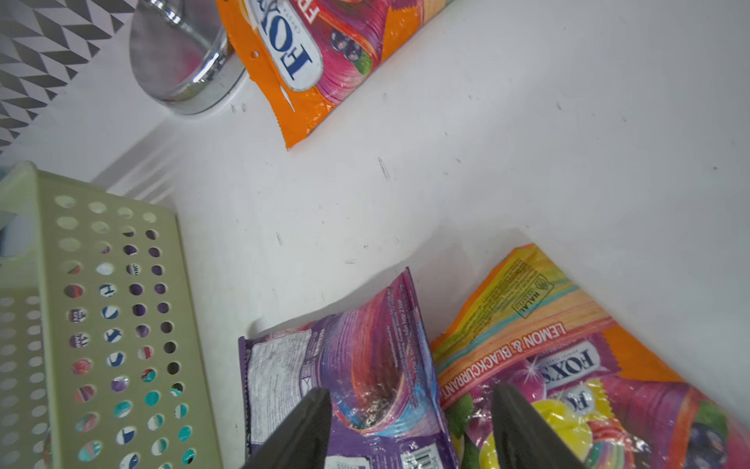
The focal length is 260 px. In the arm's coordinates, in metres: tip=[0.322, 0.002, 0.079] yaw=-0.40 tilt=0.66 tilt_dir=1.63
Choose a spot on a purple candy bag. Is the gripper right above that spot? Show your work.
Purple candy bag: at (360, 354)
Where the gripper would land: (428, 368)
Gap right in the image ≈ -0.037 m
Gap up in the image ≈ 0.002 m
Image right, in the arm's axes = (cos(yaw), sin(yaw)) = (cos(-0.40), sin(-0.40)) = (0.921, -0.389)
Image up, in the arm's axes = (-sin(yaw), cos(yaw)) = (0.389, 0.921)
Move = gap right × image right + gap up × image up = -0.037 × (0.921, -0.389) + 0.002 × (0.389, 0.921) = (-0.033, 0.016) m
Target = tip + move = (0.322, 0.002) + (-0.033, 0.016) = (0.289, 0.018) m
Length of the move = √((-0.033)² + 0.016²) = 0.037 m
Lined up (within 0.02 m)? 0.037 ≥ 0.02, so no
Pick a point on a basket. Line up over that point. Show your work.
Basket: at (105, 401)
Where the gripper would land: (428, 368)
Gap right in the image ≈ -0.184 m
Gap up in the image ≈ -0.029 m
Image right, in the arm's axes = (cos(yaw), sin(yaw)) = (cos(-0.40), sin(-0.40)) = (0.921, -0.389)
Image up, in the arm's axes = (-sin(yaw), cos(yaw)) = (0.389, 0.921)
Move = gap right × image right + gap up × image up = -0.184 × (0.921, -0.389) + (-0.029) × (0.389, 0.921) = (-0.181, 0.045) m
Target = tip + move = (0.322, 0.002) + (-0.181, 0.045) = (0.141, 0.047) m
Length of the move = √((-0.181)² + 0.045²) = 0.187 m
Lined up before moving (within 0.02 m)? 0.187 ≥ 0.02, so no
